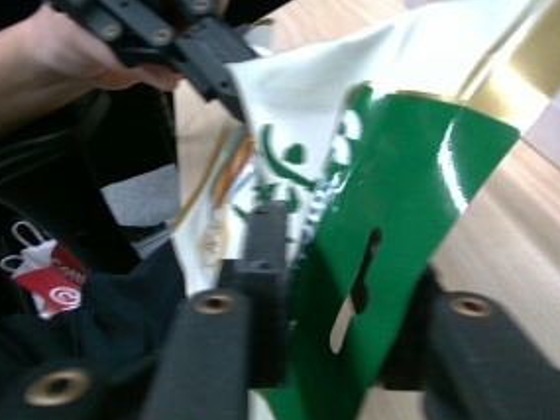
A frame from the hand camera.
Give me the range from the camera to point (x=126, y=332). 29.6cm
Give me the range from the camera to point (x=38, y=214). 42.0cm
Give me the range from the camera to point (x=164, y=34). 17.2cm
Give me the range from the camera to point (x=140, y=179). 150.4cm
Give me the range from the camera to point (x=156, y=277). 31.4cm
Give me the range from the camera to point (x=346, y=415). 7.8cm
